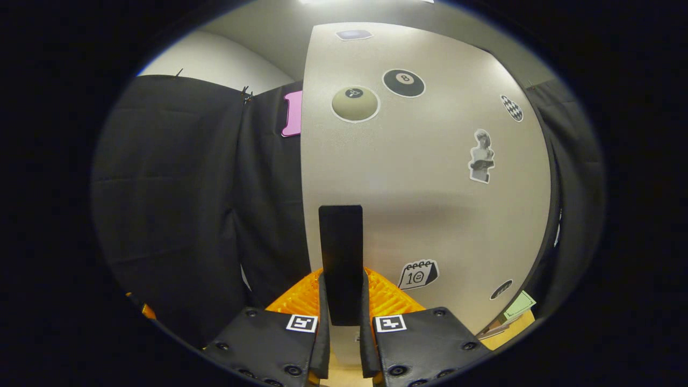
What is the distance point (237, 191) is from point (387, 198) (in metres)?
0.77

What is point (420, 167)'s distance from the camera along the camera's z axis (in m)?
0.16

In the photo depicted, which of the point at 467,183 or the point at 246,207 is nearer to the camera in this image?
the point at 467,183

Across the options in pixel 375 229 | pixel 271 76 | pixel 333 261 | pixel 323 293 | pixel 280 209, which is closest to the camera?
pixel 323 293

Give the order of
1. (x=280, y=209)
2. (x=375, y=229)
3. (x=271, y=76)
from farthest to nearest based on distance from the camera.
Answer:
(x=271, y=76)
(x=280, y=209)
(x=375, y=229)

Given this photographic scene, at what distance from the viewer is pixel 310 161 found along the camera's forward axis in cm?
16.4

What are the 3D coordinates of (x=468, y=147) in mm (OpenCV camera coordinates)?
(140, -64, 149)

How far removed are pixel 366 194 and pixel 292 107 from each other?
71.5cm

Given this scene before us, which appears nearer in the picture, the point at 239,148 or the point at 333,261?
the point at 333,261

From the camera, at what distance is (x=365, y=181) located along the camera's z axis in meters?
0.16

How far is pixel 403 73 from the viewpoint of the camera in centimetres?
15.2

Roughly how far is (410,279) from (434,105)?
9.02 inches

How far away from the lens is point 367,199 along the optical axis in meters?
0.16

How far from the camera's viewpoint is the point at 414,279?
162mm

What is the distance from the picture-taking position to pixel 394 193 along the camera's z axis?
0.16 meters

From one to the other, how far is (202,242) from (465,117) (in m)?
0.94

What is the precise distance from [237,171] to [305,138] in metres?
0.71

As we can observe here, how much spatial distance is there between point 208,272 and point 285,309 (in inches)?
32.78

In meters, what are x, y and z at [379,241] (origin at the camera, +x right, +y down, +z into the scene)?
(0.034, 0.050, 0.163)

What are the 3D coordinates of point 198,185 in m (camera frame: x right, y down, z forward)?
(-0.632, -0.060, 0.541)

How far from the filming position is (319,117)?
0.536 ft

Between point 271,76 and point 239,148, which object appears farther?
point 271,76

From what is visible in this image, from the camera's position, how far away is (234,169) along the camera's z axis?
712 mm
